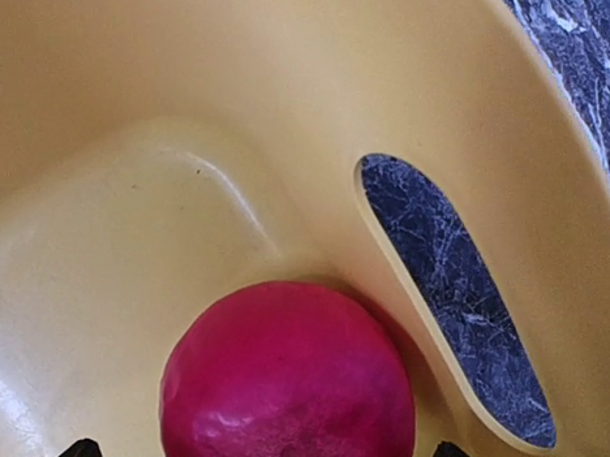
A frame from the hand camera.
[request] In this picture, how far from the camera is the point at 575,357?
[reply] 6.5 cm
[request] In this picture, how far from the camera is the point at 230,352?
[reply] 9.9 cm
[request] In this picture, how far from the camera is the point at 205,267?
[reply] 14.8 cm
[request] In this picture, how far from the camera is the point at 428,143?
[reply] 6.6 cm
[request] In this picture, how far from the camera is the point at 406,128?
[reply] 6.8 cm
